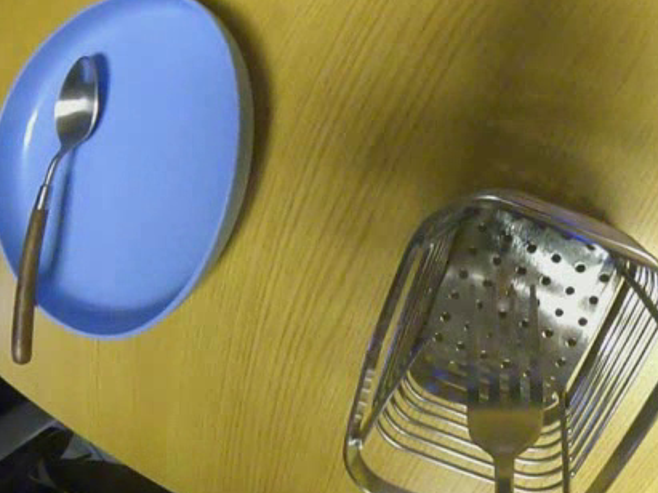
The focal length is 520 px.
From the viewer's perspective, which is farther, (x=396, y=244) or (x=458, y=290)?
(x=396, y=244)

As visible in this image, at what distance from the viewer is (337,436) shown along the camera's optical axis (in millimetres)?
267

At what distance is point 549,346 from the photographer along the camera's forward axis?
0.20 meters

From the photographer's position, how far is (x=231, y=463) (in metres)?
0.31

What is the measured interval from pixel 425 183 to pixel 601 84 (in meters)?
0.09

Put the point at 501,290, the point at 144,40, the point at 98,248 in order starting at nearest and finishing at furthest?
the point at 501,290 → the point at 144,40 → the point at 98,248

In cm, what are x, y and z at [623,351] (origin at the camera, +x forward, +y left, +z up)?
(18.4, -11.8, -4.6)

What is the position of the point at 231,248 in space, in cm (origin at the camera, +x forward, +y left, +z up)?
(27.1, 5.1, 0.0)

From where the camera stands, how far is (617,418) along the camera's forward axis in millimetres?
198

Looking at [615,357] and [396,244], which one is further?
[396,244]

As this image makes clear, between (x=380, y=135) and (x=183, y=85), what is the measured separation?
4.49 inches

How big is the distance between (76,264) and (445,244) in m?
0.24

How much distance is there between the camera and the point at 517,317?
20.0 cm

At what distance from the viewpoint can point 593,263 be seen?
0.605 feet

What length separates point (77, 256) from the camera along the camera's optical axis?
31.5 cm

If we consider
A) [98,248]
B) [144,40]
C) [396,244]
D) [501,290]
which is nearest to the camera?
[501,290]

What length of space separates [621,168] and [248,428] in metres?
0.25

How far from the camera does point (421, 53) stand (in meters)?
0.22

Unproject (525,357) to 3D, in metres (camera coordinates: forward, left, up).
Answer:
(0.200, -0.080, -0.052)

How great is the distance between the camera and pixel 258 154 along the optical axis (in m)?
0.26

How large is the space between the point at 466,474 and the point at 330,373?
0.302 ft

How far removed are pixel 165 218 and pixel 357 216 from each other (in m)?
0.11

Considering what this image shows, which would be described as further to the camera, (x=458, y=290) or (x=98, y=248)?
(x=98, y=248)
